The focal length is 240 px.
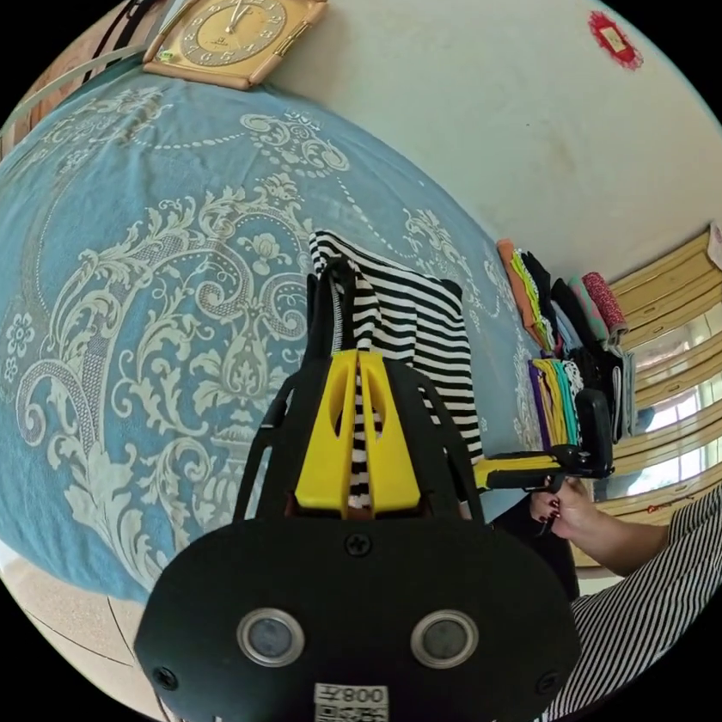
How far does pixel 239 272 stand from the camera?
22.1 centimetres

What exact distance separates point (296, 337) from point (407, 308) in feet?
0.566

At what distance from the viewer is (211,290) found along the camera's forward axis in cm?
19.6

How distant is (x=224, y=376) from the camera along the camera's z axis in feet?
0.607

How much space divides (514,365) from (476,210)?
0.711 meters

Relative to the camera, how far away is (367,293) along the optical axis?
0.945ft

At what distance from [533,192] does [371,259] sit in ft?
3.315

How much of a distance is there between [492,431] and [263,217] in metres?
0.522

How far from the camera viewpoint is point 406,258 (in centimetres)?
42.4

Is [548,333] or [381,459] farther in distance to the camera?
[548,333]

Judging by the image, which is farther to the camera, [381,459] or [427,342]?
[427,342]

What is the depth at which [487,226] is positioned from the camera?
0.924 meters

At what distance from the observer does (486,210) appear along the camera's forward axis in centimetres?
84.9

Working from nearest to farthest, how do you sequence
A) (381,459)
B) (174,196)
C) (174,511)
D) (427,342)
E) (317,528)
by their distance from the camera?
1. (317,528)
2. (381,459)
3. (174,511)
4. (174,196)
5. (427,342)

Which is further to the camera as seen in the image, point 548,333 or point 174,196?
point 548,333

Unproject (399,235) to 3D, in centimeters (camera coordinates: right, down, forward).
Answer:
(7.6, -24.5, 43.6)

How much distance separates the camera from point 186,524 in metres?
0.124

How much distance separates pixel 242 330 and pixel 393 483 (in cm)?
19.5

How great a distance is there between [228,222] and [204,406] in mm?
206

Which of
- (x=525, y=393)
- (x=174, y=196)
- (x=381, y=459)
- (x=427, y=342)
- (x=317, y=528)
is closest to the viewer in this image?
(x=317, y=528)

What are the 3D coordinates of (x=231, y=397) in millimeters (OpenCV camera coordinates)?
(-108, 30, 184)

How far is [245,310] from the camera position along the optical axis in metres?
0.214

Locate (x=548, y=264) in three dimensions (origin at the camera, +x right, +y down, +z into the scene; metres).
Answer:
(1.099, -0.564, 1.098)
